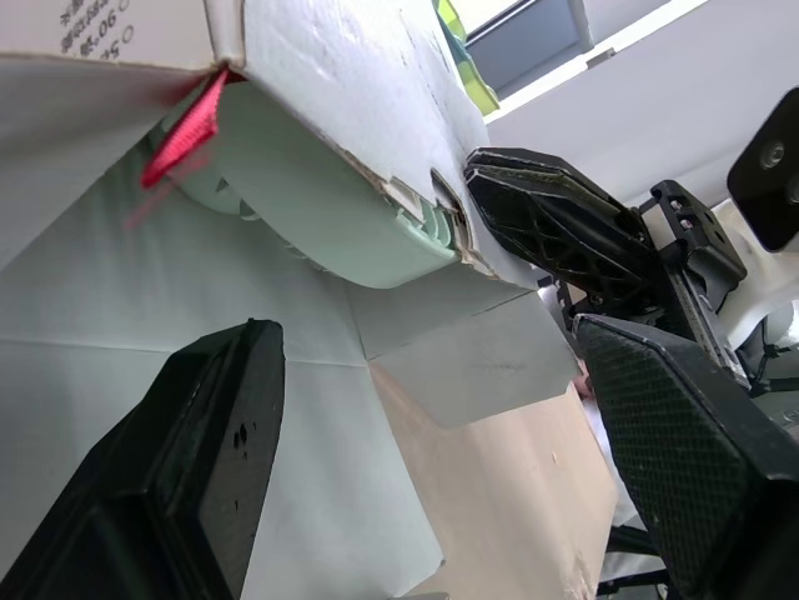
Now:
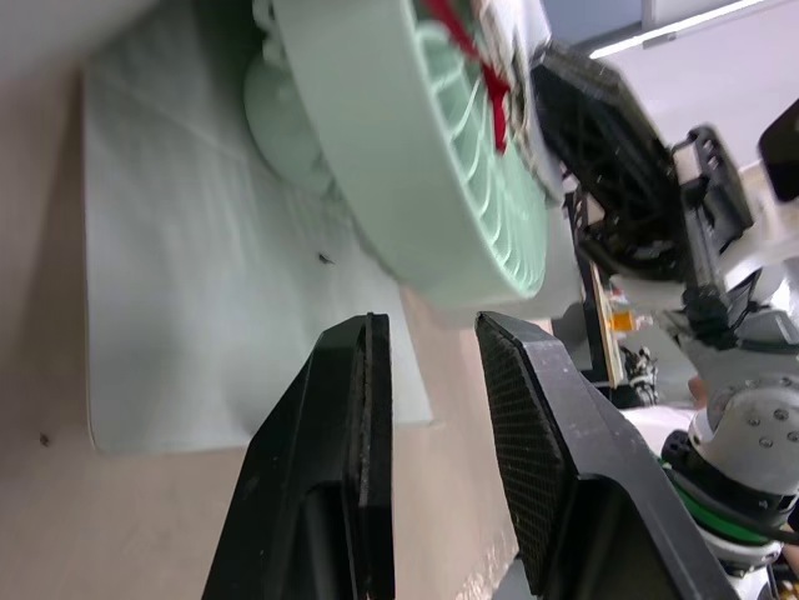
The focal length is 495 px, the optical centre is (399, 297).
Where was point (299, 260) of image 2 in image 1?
hidden
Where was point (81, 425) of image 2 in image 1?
out of view
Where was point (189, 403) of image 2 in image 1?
out of view
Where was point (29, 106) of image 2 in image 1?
out of view
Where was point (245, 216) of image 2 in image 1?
hidden
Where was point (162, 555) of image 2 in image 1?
out of view
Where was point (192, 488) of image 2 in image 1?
out of view
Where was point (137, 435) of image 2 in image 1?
out of view
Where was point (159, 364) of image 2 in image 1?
out of view
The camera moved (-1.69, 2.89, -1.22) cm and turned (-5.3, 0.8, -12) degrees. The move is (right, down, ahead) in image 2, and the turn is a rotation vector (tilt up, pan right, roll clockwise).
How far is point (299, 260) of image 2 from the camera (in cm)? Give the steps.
Match in image 1: hidden, so can't triangulate
Estimated depth ≈ 15.7 cm
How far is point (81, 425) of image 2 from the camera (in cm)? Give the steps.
Match in image 1: out of view, so can't triangulate
Estimated depth ≈ 8.9 cm
